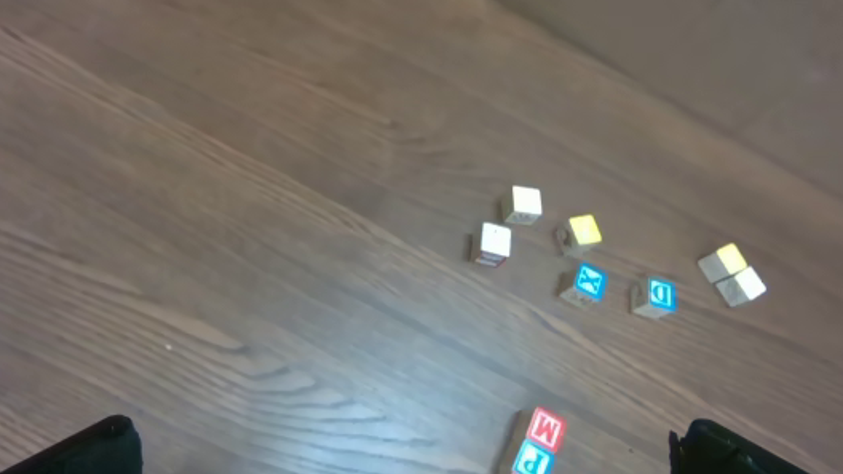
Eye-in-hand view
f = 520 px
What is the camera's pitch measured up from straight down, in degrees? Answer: 29 degrees.
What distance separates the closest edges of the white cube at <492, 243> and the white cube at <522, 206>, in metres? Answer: 0.024 metres.
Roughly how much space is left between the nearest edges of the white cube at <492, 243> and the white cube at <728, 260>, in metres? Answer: 0.245 metres.
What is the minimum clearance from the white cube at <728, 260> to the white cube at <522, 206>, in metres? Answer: 0.210 metres.
